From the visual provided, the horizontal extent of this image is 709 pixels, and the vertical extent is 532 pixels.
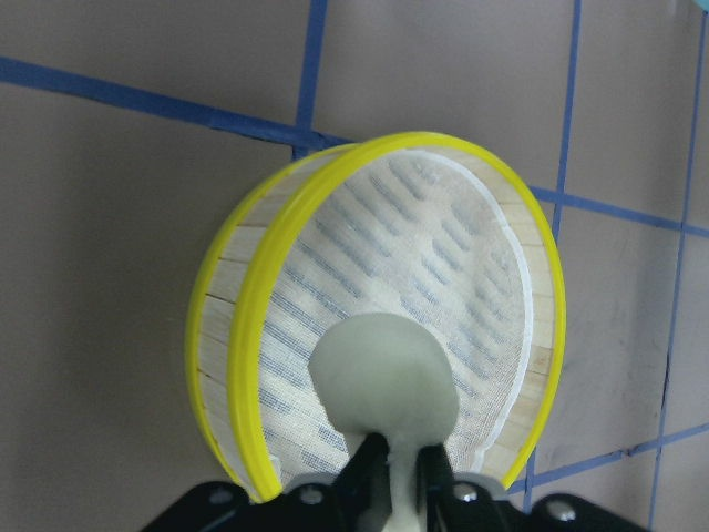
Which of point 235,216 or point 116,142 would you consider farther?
point 235,216

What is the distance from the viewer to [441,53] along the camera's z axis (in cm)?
33.3

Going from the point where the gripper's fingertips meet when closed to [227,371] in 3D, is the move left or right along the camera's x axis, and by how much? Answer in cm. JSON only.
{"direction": "left", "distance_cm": 6.5}

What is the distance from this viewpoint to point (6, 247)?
20.4 centimetres

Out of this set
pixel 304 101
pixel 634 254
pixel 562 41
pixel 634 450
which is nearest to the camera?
pixel 304 101

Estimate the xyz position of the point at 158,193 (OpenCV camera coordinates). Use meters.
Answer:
(-0.093, -0.033, 0.237)

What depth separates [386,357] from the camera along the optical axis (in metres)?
0.15

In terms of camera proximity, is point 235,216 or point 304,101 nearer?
point 235,216

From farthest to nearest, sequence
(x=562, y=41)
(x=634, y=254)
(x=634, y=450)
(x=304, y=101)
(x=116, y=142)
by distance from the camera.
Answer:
(x=634, y=450) → (x=634, y=254) → (x=562, y=41) → (x=304, y=101) → (x=116, y=142)

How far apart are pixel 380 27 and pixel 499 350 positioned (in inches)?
8.48

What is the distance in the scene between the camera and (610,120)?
0.46 m

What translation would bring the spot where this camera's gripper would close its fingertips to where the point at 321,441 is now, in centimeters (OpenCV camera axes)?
(-3.1, 3.3, 10.5)

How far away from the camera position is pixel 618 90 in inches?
18.14

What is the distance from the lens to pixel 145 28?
0.750ft

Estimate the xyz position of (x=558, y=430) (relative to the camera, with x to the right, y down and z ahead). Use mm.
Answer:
(174, 144, 446)

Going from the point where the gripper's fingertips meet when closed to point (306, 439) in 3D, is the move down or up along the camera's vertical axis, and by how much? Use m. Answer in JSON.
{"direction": "down", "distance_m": 0.030}

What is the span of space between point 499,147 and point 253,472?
27.6 cm

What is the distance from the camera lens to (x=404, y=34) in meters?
0.31

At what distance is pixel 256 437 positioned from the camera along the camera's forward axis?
8.27 inches

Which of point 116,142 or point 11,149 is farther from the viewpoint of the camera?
point 116,142

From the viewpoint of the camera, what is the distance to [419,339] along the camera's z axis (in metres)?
0.16

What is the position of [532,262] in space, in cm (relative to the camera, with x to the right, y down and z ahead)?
(10.9, -0.2, 32.4)

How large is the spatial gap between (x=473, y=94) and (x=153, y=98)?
8.43 inches

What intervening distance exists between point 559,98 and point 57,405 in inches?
15.72

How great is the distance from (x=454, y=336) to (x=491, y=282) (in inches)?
1.71

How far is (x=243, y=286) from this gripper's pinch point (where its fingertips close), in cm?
9.1

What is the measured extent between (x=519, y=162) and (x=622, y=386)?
268 millimetres
